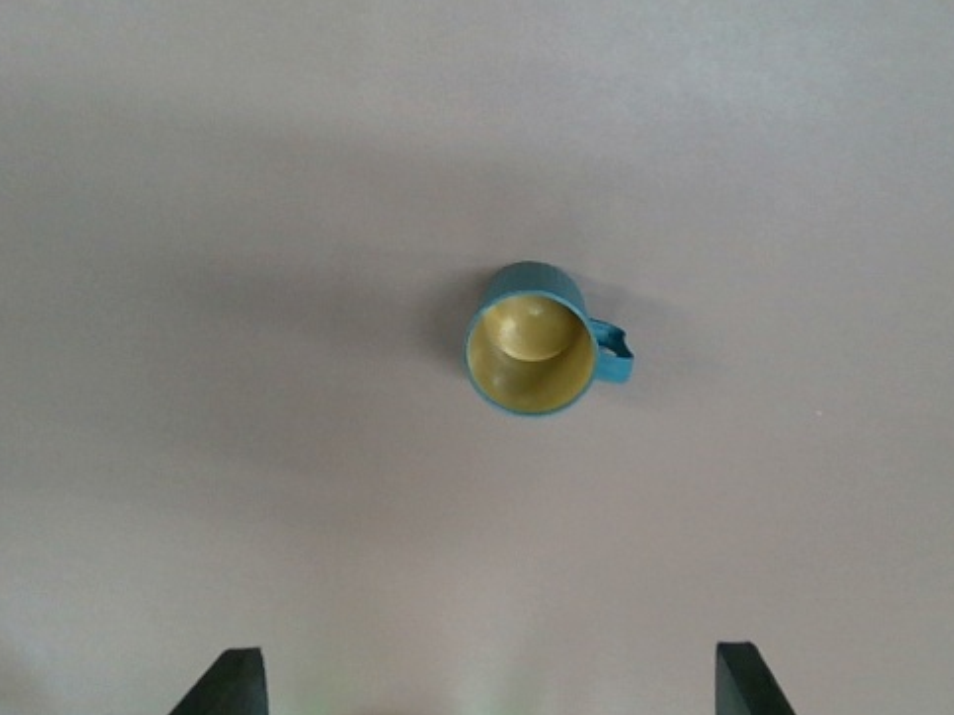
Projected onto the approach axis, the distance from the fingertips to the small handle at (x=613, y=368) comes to thirty-three centimetres.
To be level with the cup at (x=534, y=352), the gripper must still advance thirty-nine centimetres.
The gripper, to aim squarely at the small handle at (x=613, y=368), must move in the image up.
